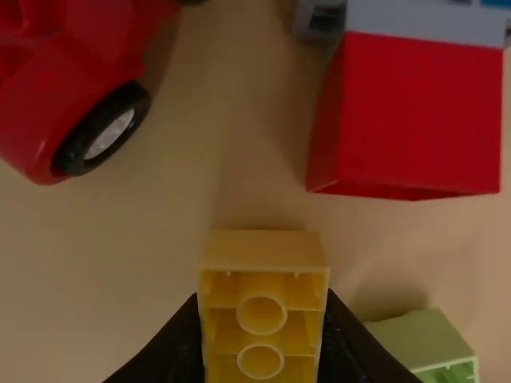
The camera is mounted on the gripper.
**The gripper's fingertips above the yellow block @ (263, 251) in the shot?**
No.

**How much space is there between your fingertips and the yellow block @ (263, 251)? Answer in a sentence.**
The yellow block @ (263, 251) lies roughly 2.5 cm from the fingertips.

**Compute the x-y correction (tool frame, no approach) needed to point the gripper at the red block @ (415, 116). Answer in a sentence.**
For the TCP to aim directly at the red block @ (415, 116), the required in-plane correction is 2.9 cm to the right and 6.0 cm up.

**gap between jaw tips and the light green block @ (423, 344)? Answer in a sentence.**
The gap between the jaw tips and the light green block @ (423, 344) is about 4.7 cm.

